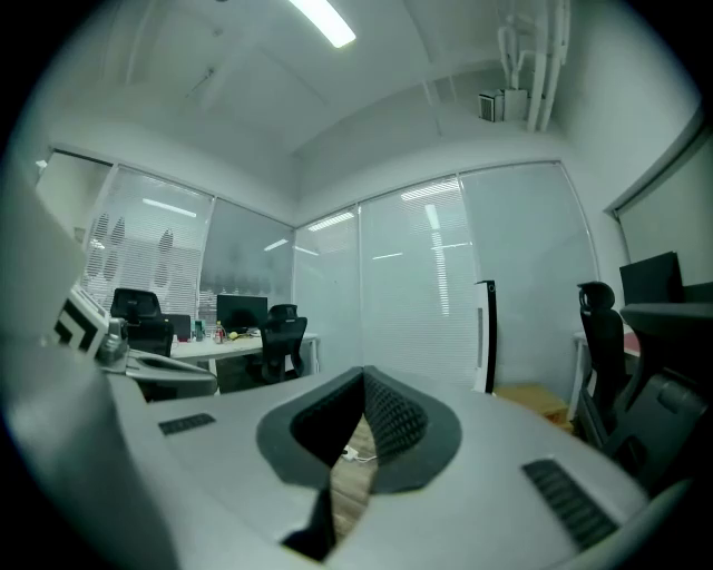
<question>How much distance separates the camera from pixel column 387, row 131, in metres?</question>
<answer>About 1.831 metres from the camera.</answer>
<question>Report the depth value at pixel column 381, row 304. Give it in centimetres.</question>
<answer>173.8 centimetres.</answer>
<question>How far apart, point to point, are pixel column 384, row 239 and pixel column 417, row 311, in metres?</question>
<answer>I get 0.824 metres.</answer>
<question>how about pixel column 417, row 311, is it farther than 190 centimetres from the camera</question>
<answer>Nope.</answer>
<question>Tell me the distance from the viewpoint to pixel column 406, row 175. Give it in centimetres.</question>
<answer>Estimated at 170.4 centimetres.</answer>
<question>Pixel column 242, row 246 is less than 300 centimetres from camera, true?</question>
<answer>Yep.</answer>
